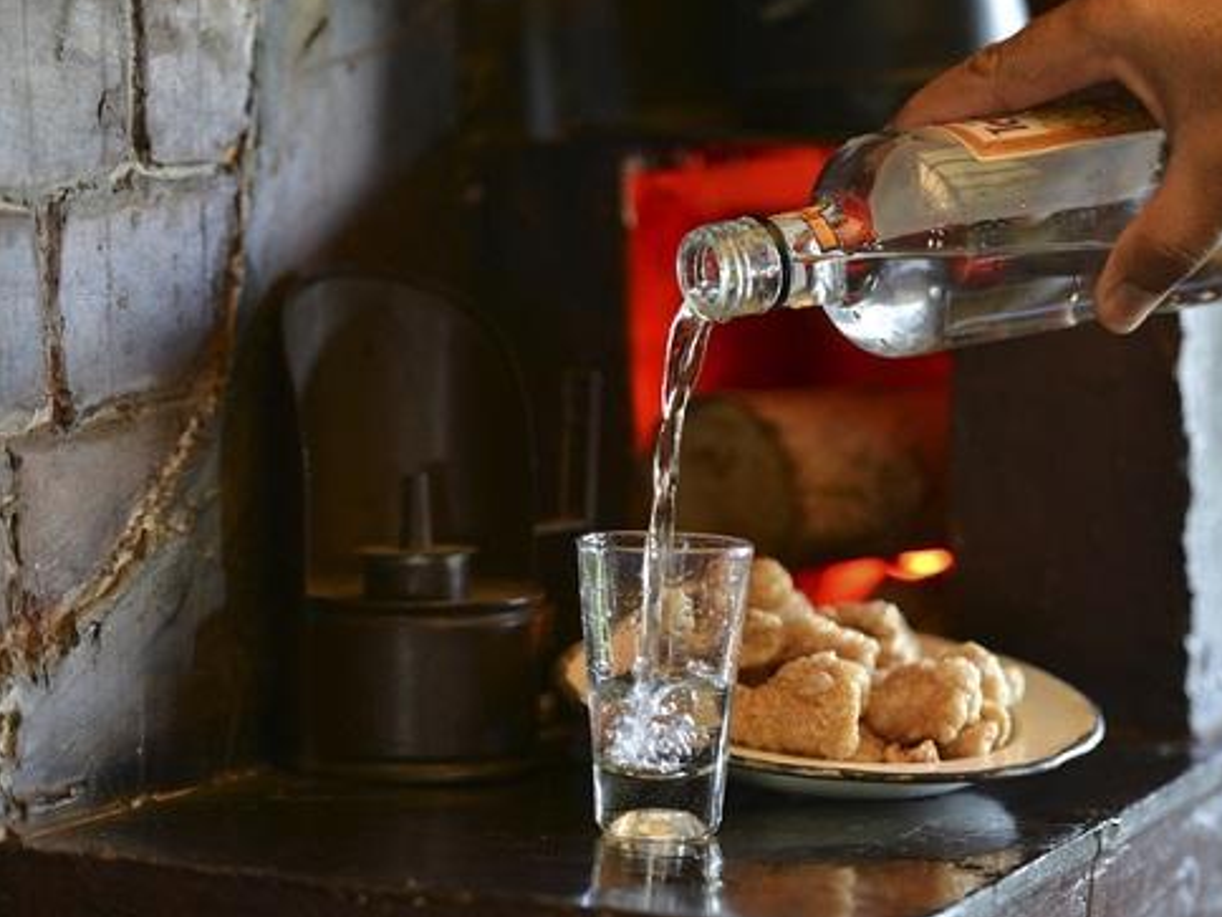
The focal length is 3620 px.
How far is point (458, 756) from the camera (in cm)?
133.2
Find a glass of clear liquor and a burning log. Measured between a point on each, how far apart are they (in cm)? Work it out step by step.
Glass of clear liquor: at (660, 678), depth ≈ 121.8 cm
Burning log: at (816, 471), depth ≈ 158.1 cm
Offset in the image plane ≈ 9.1 cm
Depth offset = 158.1 - 121.8 = 36.3 cm
Distance = √(offset in the image plane² + depth offset²) = √(9.1² + 36.3²) = 37.4 cm
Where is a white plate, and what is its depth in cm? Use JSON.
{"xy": [874, 781], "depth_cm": 127.1}
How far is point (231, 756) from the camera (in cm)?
136.3
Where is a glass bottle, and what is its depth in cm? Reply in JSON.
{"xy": [1023, 231], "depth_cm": 130.7}
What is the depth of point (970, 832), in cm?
127.7
